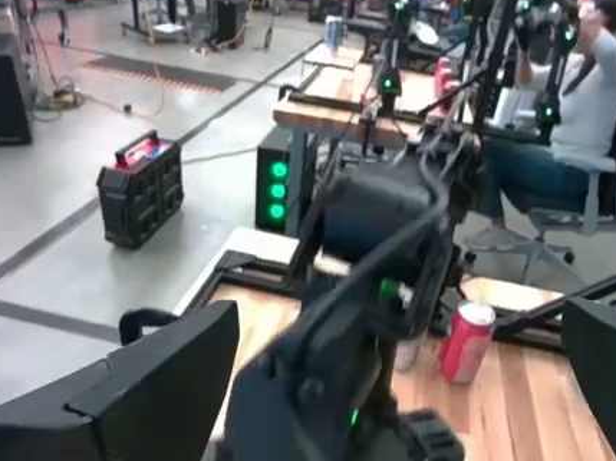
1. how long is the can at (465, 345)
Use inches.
5.0 inches
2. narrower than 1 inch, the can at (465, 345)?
no
